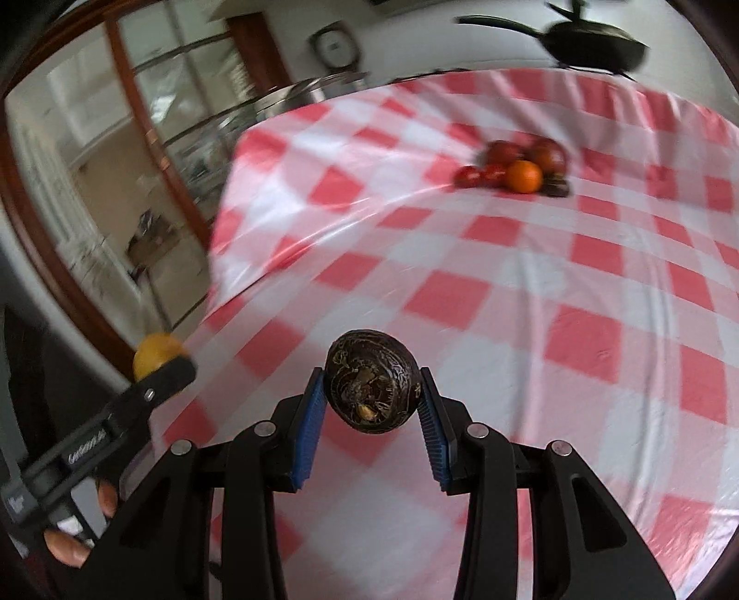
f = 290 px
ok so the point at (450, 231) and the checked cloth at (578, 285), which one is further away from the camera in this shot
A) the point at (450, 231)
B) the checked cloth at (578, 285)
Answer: A
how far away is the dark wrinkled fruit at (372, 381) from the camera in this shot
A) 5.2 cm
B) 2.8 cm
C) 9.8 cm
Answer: C
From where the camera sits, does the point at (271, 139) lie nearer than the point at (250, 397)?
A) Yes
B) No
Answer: B
